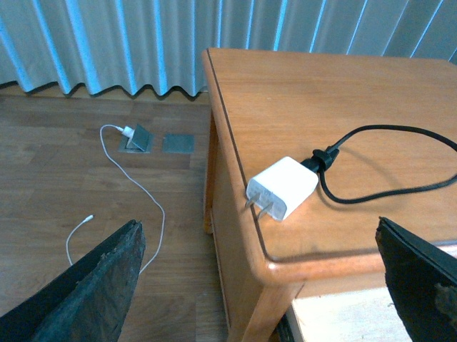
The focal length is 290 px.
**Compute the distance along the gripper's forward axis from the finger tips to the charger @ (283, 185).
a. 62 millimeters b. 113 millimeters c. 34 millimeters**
b. 113 millimeters

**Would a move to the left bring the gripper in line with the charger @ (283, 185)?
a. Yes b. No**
b. No

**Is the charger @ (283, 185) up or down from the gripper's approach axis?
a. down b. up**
a. down

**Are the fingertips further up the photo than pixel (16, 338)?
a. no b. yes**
b. yes

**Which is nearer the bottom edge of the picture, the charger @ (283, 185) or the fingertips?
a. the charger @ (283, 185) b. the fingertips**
b. the fingertips

